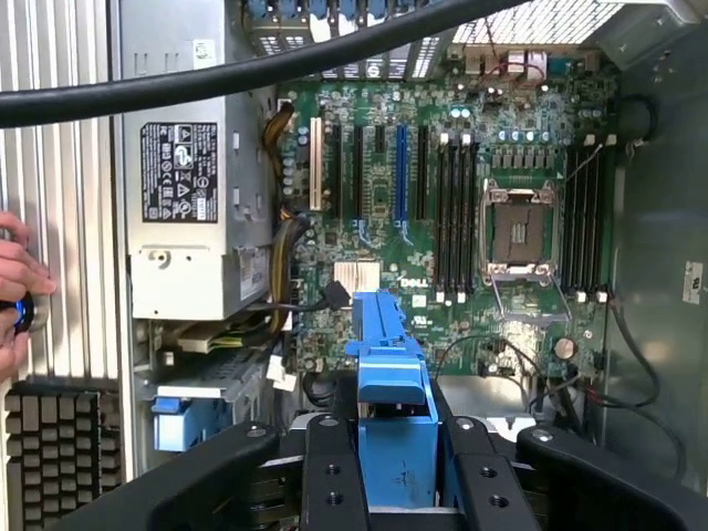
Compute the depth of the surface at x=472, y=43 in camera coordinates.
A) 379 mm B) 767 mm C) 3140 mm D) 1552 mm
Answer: A
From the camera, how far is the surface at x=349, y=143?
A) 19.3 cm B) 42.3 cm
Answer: B
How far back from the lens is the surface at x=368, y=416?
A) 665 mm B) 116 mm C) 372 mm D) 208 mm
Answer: B
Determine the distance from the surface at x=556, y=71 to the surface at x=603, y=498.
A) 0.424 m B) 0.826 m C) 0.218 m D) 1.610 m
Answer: A
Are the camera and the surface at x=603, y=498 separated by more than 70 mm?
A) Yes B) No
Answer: A
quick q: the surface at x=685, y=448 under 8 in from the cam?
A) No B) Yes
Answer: A
